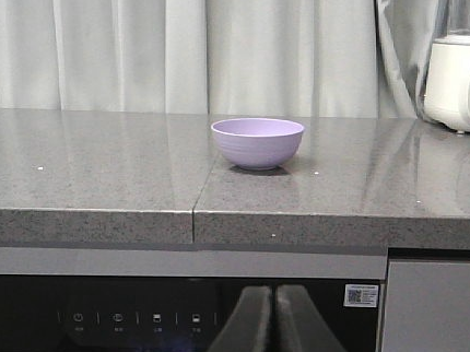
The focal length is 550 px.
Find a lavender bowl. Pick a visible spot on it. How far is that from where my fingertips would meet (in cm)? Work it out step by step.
Where the fingertips would meet: at (276, 326), depth ~ 12.0 cm
Lavender bowl: at (251, 142), depth ~ 72.9 cm
Forward = object depth - fingertip depth = 72.9 - 12.0 = 60.9 cm
Right of the fingertips ~ -3.2 cm
Down from the fingertips ~ -9.4 cm
Distance = sqrt(forward**2 + right**2 + down**2) = sqrt(60.9**2 + (-3.2)**2 + (-9.4)**2) = 61.7 cm
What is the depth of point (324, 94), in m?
1.235
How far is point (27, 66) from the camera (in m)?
1.208
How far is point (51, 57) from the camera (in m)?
1.206
